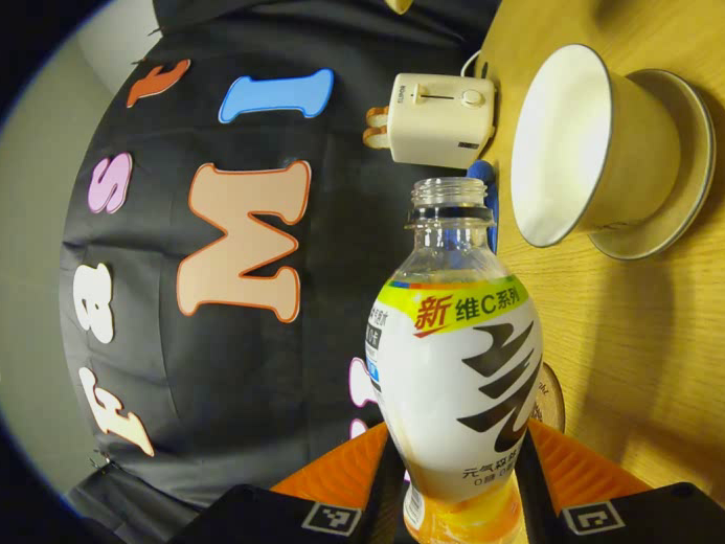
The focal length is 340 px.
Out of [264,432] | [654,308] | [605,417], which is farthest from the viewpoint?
[264,432]

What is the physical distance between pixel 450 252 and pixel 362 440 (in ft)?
0.29

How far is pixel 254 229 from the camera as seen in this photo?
70.8cm

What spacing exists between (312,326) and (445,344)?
626mm

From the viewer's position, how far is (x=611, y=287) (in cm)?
14.0

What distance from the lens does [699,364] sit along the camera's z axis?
2.79 inches

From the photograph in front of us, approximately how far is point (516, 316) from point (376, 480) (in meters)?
0.07

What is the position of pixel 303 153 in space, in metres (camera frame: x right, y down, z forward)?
(-0.149, -0.302, 0.720)

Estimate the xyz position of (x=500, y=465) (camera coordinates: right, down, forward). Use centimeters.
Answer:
(4.1, 7.5, 8.8)

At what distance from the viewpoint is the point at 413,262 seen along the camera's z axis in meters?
0.10

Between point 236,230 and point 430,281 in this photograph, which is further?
point 236,230

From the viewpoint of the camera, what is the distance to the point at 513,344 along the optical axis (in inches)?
3.19

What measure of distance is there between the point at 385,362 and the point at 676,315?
0.386 feet

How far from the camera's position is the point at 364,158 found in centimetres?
70.4

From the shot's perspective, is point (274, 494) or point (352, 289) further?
point (352, 289)

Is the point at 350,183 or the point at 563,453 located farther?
the point at 350,183

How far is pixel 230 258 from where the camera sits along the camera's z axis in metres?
0.71

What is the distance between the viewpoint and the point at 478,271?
0.09m

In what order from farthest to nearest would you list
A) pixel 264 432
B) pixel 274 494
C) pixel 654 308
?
1. pixel 264 432
2. pixel 654 308
3. pixel 274 494

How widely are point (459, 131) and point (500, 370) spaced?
422 millimetres

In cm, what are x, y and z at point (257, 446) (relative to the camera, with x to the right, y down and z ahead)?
(-28.3, 45.2, 67.7)

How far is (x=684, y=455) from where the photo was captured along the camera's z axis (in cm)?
6.3

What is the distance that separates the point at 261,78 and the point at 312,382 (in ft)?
2.76
